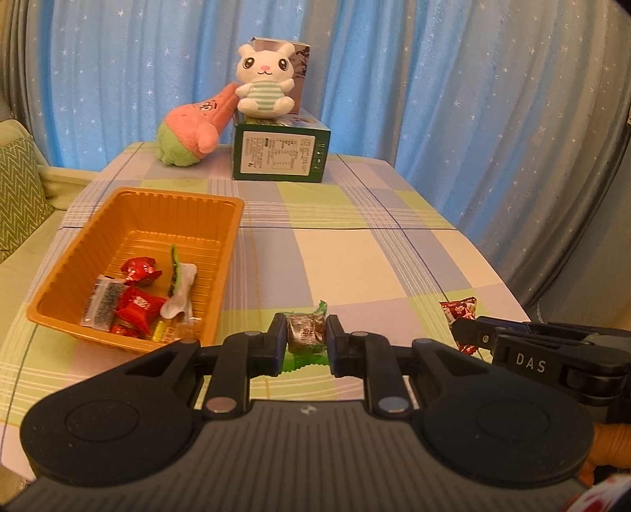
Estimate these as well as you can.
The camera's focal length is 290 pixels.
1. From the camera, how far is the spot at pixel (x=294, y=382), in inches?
approx. 11.2 inches
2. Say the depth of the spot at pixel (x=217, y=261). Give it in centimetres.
approx. 40.5 centimetres
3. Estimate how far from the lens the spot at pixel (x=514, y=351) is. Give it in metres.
approx. 0.129 metres
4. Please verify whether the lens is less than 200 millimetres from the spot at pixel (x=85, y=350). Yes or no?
no
